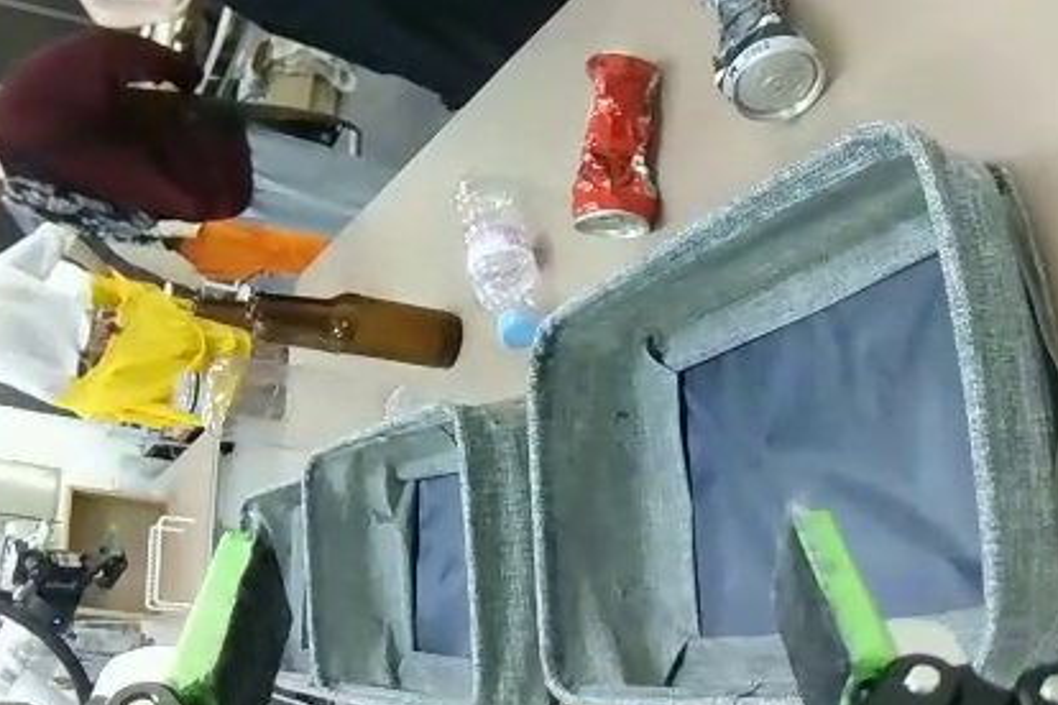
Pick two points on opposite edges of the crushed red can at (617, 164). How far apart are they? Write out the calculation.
True size ≈ 12.4 cm
Edges: (617, 52), (617, 236)
Size in pixels = 236 − 52 = 184 px
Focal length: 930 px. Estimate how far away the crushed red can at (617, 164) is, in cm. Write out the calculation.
Depth = focal length × true size ÷ size in pixels = 930 × 12.4 ÷ 184 = 62.7 cm
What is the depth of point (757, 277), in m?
0.469
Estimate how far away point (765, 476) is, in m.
0.473
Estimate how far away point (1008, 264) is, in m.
0.318
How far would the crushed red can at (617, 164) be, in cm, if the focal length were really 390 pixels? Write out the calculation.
Depth = focal length × true size ÷ size in pixels = 390 × 12.4 ÷ 184 = 26.3 cm
